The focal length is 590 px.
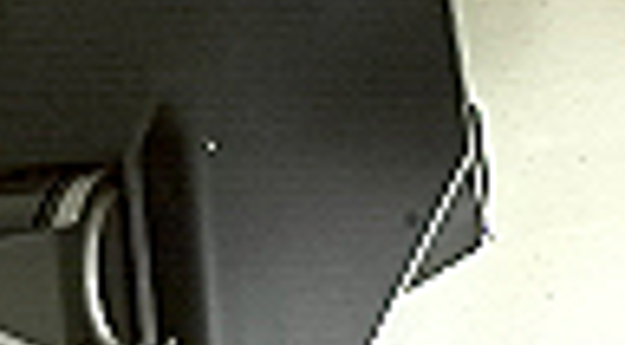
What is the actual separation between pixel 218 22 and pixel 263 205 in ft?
0.448

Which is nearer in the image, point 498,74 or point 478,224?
point 478,224

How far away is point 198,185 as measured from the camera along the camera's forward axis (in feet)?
1.349

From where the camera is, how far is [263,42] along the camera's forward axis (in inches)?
16.38

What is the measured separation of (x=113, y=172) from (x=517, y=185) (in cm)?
46.2

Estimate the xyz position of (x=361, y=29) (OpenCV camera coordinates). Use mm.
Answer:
(34, -101, 412)

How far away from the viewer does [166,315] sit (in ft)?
1.327

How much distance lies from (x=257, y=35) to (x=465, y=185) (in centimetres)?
17.8

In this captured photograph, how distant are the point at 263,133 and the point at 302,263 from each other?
0.306 ft

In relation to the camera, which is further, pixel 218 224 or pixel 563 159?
pixel 563 159

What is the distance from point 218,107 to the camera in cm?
41.4

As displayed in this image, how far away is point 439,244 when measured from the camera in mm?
420

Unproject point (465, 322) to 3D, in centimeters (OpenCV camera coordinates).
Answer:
(16.8, 16.5, 68.4)

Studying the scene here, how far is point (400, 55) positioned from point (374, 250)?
0.135 meters

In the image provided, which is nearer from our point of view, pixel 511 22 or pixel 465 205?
pixel 465 205

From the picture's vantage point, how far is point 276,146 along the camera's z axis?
411 mm

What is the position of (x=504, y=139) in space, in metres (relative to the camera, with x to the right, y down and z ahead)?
(0.213, -0.038, 0.673)

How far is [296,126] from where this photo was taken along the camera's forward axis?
0.411 m

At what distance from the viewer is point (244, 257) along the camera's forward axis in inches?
16.01

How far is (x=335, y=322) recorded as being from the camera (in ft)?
1.310

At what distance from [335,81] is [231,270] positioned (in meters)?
0.149
